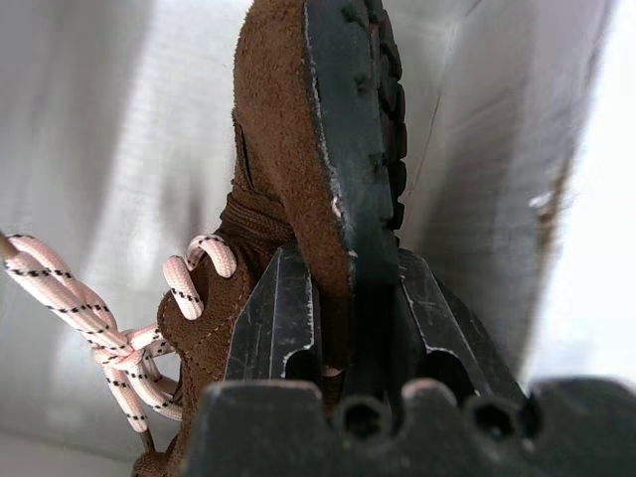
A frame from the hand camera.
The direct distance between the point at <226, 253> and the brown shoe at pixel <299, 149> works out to 1.7 inches.
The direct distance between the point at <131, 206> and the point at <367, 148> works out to 5.8 inches.
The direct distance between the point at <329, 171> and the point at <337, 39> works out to 0.9 inches.
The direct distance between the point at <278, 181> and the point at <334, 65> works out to 0.9 inches.
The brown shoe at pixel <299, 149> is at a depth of 2.8 inches.
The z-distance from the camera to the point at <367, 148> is 2.8 inches.
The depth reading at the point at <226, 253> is 4.1 inches.
